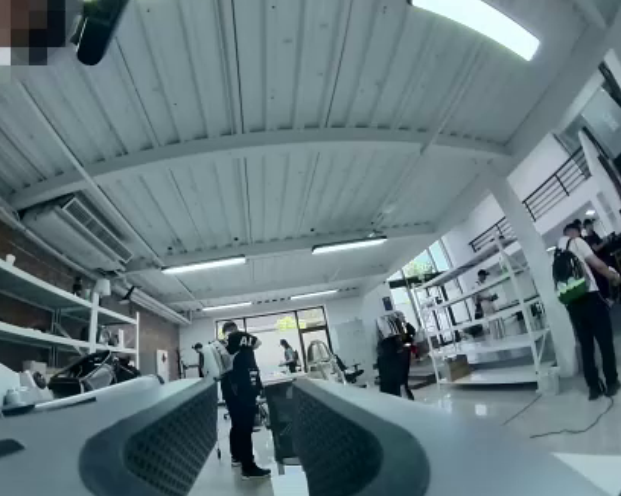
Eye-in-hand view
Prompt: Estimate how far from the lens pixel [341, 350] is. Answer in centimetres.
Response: 530.7 centimetres

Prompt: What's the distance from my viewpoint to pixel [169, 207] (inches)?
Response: 88.8 inches

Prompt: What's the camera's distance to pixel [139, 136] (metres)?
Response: 1.462 metres

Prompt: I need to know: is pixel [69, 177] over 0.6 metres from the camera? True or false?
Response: true

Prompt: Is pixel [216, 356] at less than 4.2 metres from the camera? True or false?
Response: true

